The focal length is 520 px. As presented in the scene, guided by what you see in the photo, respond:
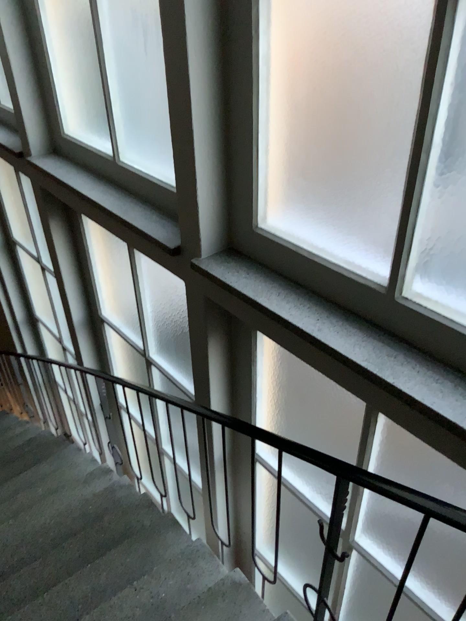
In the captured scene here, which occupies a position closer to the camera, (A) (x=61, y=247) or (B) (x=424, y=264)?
(B) (x=424, y=264)

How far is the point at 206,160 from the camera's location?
1.82 metres

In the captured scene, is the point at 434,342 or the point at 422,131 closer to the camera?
the point at 422,131

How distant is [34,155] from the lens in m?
3.16

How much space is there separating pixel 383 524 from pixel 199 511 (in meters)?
1.14

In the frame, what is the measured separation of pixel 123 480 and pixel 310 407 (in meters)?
1.80

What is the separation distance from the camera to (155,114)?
2.27 metres

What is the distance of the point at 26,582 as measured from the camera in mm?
2611

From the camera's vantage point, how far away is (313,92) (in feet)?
4.97

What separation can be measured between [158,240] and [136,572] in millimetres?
1563

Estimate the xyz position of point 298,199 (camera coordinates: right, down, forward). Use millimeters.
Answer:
(228, -360, 1770)

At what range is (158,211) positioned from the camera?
2.42m

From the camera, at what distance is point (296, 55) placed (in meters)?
1.54

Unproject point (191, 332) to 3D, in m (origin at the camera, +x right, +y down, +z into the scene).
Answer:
(-0.18, 0.13, 2.26)

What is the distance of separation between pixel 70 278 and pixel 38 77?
1279 mm

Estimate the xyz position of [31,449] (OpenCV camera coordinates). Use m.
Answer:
(-1.70, 1.23, 4.36)

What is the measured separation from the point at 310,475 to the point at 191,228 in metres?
1.30

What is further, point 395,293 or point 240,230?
point 240,230

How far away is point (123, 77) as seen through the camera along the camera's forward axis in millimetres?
2295

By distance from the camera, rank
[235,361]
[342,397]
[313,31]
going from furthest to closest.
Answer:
[235,361]
[342,397]
[313,31]

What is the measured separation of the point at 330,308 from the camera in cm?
170

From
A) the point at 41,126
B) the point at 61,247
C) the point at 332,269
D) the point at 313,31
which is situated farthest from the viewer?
the point at 61,247

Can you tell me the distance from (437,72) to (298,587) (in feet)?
5.51
